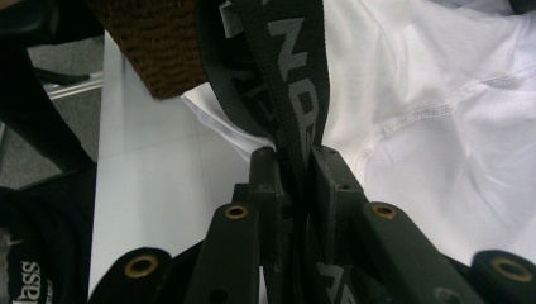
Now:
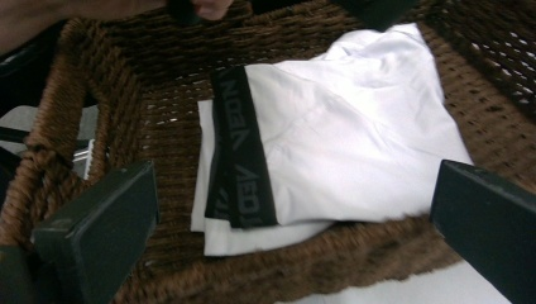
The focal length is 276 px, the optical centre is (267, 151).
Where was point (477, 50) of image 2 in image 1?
out of view
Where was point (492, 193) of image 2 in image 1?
on the gripper
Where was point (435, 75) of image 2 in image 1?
out of view
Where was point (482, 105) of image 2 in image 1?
out of view
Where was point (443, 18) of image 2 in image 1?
out of view
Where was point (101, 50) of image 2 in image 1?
out of view
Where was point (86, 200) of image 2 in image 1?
on the gripper
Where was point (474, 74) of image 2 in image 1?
out of view
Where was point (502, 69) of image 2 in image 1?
out of view
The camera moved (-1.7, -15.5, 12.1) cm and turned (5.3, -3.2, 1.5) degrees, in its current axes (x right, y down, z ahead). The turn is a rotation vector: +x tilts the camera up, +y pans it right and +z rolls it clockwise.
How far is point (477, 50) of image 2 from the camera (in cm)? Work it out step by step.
Same point in image 1: out of view, so can't triangulate
Depth ≈ 29.2 cm
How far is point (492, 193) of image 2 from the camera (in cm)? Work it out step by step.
Same point in image 1: it moves with the camera, so can't triangulate
Depth ≈ 6.8 cm
